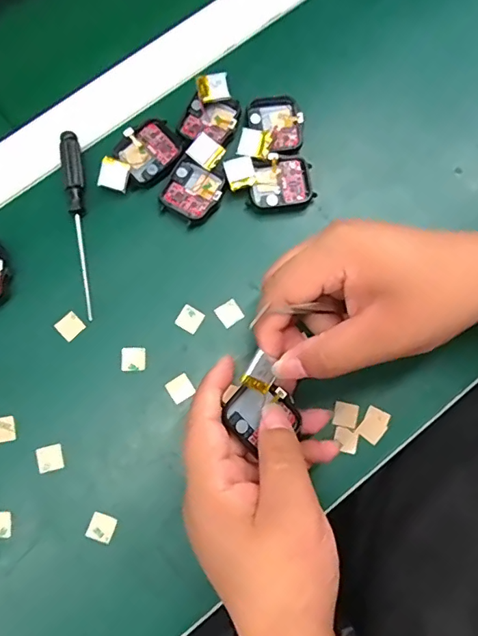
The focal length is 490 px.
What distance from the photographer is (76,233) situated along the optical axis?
1.112ft

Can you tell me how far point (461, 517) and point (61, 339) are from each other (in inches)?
10.43

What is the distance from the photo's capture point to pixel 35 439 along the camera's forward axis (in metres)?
0.314

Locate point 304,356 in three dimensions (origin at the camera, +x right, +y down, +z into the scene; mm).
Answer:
(35, 20, 257)

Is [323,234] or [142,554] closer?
[323,234]

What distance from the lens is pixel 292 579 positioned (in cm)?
22.5

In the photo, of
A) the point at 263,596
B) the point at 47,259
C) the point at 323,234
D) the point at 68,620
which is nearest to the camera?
the point at 263,596

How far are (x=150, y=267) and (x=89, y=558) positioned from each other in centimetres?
19.0

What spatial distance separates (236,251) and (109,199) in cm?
9.5

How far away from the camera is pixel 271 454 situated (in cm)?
25.4

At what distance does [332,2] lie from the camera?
1.269ft

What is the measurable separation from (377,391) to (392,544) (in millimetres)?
93

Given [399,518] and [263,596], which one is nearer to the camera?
[263,596]

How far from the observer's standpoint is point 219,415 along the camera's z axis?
0.266 m

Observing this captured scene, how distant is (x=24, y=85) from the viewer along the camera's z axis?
37.8 cm

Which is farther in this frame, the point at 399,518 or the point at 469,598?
the point at 399,518

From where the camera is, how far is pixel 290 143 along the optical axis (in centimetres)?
35.3

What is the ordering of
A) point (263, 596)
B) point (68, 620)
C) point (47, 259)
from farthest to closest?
point (47, 259) > point (68, 620) > point (263, 596)

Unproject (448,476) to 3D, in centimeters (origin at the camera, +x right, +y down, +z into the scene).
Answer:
(12.4, 9.4, 28.7)

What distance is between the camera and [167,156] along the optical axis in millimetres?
347

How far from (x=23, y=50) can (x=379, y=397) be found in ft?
1.210

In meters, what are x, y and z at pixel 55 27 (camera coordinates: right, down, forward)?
(-0.141, -0.222, 0.380)

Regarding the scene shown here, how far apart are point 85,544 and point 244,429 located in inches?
5.06
